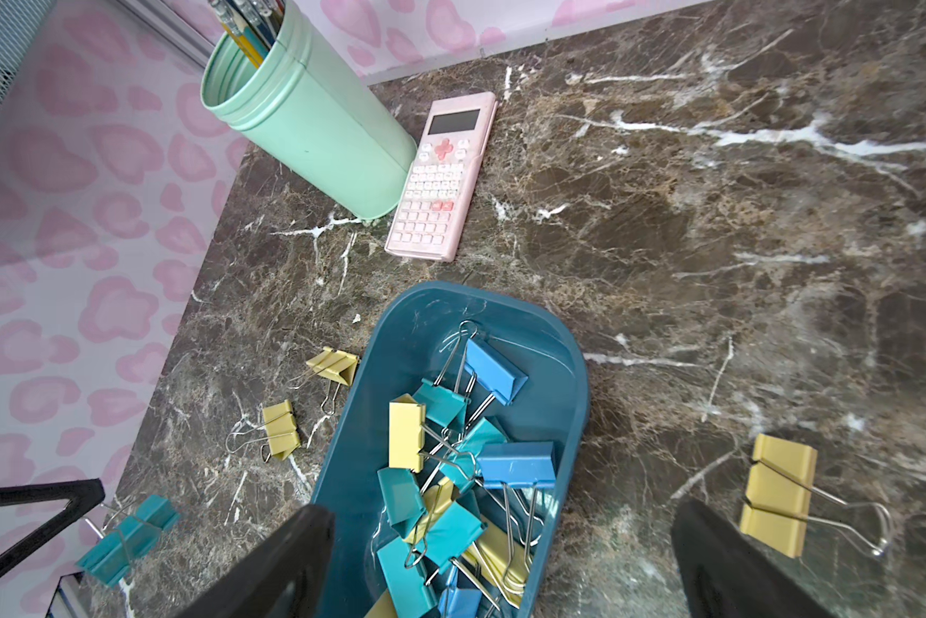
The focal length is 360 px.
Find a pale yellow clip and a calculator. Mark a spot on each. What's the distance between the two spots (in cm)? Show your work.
Pale yellow clip: at (278, 420), depth ≈ 36.9 cm
Calculator: at (431, 211), depth ≈ 34.4 cm
Offset in the image plane ≈ 25.2 cm
Depth offset = 36.9 - 34.4 = 2.5 cm
Straight-line distance = sqrt(offset in the image plane^2 + depth offset^2) = sqrt(25.2^2 + 2.5^2) = 25.3 cm
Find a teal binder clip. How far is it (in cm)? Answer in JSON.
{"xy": [403, 500], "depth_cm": 26.4}
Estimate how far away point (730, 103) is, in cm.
26.0
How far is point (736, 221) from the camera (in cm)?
23.9
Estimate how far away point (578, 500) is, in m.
0.240
